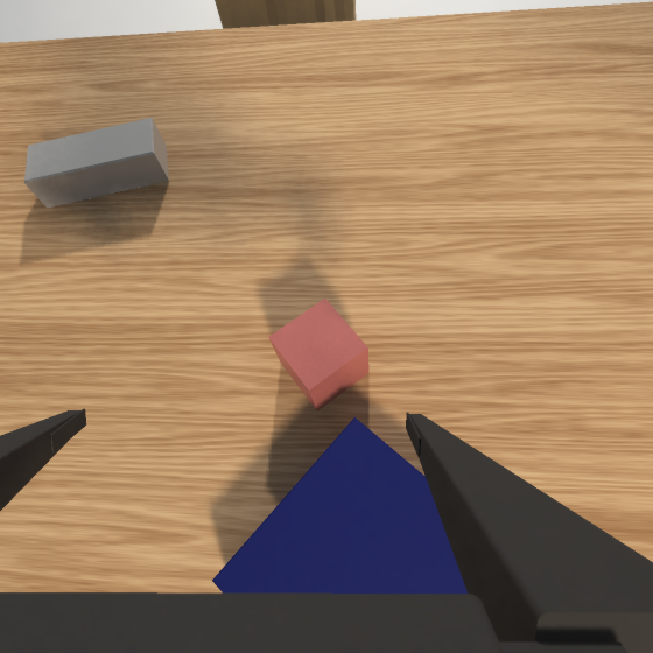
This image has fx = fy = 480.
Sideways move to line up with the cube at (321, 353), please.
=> 2.5cm to the right.
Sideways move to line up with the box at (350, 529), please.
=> 3.8cm to the right.
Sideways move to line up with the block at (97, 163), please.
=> 12.0cm to the left.
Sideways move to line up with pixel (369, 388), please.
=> 5.1cm to the right.
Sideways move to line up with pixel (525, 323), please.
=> 13.9cm to the right.
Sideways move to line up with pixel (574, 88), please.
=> 20.7cm to the right.
